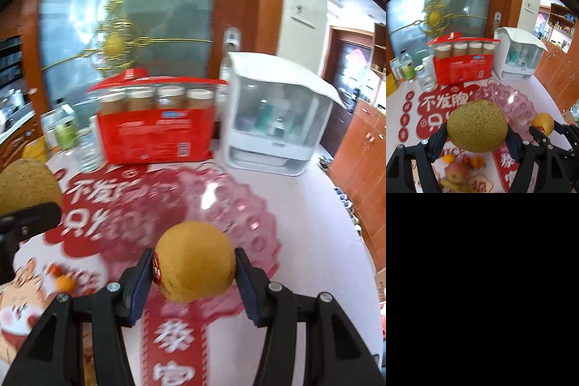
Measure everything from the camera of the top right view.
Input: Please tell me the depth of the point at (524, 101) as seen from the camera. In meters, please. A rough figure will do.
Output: Roughly 0.36m.
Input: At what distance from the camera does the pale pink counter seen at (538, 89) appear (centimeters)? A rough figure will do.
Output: The camera is 54cm from the pale pink counter seen at (538, 89).
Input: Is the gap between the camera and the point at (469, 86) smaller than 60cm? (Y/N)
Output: Y
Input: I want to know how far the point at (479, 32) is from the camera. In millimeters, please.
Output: About 438mm.
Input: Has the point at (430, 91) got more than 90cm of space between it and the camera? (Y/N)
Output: N
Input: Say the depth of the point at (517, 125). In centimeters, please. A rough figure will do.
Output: Somewhere near 33cm.
